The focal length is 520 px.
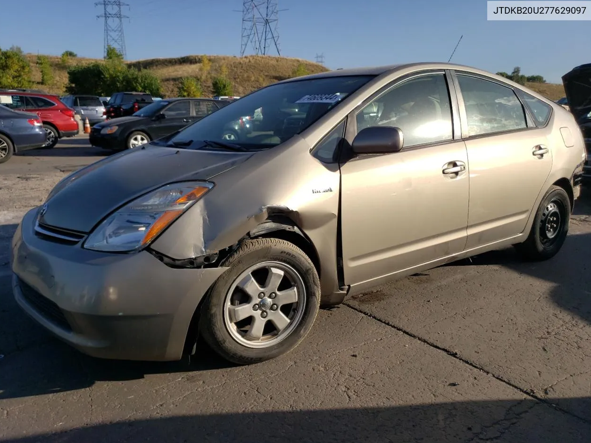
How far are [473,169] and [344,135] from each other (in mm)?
1141

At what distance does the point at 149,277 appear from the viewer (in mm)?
2488

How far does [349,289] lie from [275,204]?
0.84m

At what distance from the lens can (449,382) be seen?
9.27ft

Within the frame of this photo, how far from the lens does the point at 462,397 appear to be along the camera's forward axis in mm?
2693

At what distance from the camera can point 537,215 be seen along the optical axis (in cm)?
452

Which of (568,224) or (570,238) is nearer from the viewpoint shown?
(568,224)

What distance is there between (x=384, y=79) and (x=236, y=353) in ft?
6.65

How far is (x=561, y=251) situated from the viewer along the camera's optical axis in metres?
5.28

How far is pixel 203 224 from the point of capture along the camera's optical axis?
2631 millimetres

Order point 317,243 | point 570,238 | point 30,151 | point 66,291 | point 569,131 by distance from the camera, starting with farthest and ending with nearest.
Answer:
point 30,151
point 570,238
point 569,131
point 317,243
point 66,291

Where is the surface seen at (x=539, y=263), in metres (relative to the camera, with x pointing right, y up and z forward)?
(2.30, -0.40, 4.87)

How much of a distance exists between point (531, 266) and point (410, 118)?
2.15 meters

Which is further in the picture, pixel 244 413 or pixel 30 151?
pixel 30 151

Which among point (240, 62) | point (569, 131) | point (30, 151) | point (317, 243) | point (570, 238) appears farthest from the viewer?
point (240, 62)

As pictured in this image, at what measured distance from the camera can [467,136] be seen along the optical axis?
3838mm

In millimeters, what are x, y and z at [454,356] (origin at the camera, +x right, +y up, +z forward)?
(956, -813, 3109)

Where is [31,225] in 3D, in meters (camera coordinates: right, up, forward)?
(-1.54, -0.02, 3.03)

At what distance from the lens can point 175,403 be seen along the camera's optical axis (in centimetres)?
260

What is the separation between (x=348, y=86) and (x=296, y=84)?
23.9 inches

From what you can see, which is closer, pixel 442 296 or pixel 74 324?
pixel 74 324

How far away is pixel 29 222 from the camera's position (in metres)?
3.11

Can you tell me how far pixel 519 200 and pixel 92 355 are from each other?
11.1 feet
